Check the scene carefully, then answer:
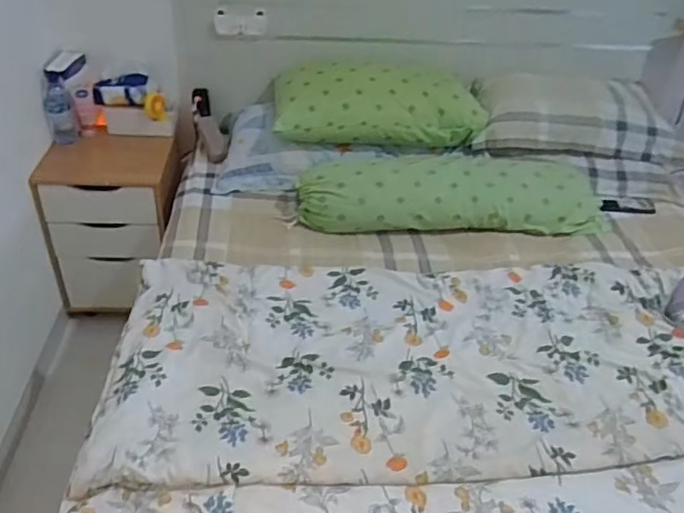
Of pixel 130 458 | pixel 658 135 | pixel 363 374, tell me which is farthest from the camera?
pixel 658 135

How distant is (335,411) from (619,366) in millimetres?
625

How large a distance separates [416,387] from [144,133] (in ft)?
4.203

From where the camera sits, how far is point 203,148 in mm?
1948

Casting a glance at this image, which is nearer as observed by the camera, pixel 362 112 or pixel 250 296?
pixel 250 296

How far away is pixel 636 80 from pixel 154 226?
171.6cm

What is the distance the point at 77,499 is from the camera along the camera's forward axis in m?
0.987

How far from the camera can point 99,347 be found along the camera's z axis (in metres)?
1.969

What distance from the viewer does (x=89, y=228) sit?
6.098 feet

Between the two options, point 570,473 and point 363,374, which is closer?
point 570,473

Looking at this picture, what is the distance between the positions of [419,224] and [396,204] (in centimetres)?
8.8

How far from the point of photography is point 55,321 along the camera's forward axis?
1875mm

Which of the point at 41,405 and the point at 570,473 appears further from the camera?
the point at 41,405

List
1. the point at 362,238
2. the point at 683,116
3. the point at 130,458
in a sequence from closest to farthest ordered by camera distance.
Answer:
the point at 130,458, the point at 362,238, the point at 683,116

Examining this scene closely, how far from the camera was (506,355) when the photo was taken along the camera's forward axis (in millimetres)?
1323

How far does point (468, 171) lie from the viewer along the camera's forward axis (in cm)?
174.9

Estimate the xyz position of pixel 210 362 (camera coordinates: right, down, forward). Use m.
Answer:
(-0.272, 0.219, 1.222)

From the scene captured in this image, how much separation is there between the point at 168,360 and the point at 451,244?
84.6 centimetres

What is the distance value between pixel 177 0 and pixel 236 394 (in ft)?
4.331

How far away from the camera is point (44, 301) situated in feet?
6.001

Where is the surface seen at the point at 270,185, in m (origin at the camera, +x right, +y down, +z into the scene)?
(-0.219, -0.218, 1.824)

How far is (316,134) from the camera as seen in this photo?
5.761 feet

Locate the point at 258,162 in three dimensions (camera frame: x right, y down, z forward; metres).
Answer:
(-0.254, -0.287, 1.807)
